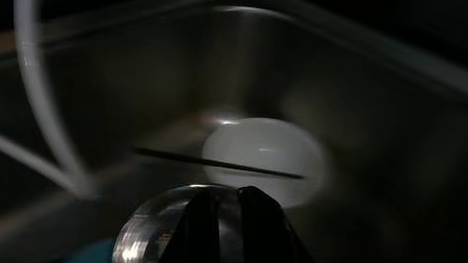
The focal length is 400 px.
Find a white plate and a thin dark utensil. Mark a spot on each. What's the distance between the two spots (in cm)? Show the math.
White plate: at (264, 149), depth ~ 53.1 cm
Thin dark utensil: at (213, 163), depth ~ 50.0 cm
Difference in the image plane ~ 7.2 cm
Depth difference = 53.1 - 50.0 = 3.1 cm
Straight-line distance = sqrt(difference in the image plane**2 + depth difference**2) = sqrt(7.2**2 + 3.1**2) = 7.8 cm
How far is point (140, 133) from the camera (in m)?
0.51
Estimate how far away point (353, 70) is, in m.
0.46
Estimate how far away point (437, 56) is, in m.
0.41
